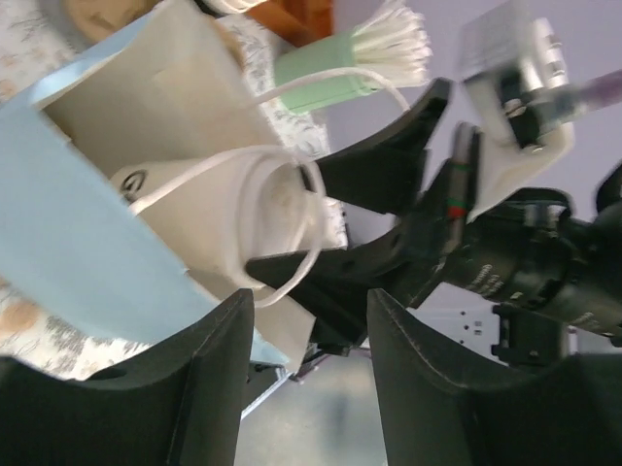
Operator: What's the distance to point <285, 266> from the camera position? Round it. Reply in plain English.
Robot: Estimated at 0.23 meters.
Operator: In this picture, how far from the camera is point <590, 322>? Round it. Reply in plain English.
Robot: 0.21 meters from the camera.
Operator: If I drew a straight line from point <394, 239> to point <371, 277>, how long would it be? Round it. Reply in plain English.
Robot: Roughly 0.02 meters in a straight line.
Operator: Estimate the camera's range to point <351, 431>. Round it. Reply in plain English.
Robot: The depth is 0.84 meters.
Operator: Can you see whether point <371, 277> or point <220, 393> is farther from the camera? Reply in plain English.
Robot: The more distant is point <371, 277>.
